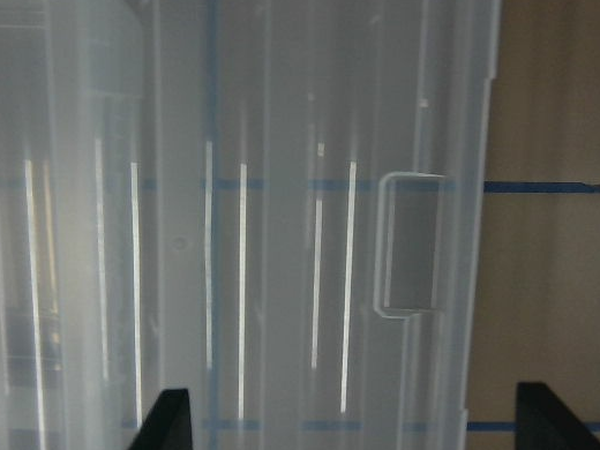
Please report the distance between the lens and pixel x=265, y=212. 498 mm
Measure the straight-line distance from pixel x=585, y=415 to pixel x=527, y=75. 339 mm
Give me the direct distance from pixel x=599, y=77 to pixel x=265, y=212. 323 mm
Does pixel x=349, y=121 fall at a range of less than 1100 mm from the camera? yes
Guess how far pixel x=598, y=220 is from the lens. 494 mm
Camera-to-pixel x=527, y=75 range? 470 mm
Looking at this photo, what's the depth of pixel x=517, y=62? 468 mm
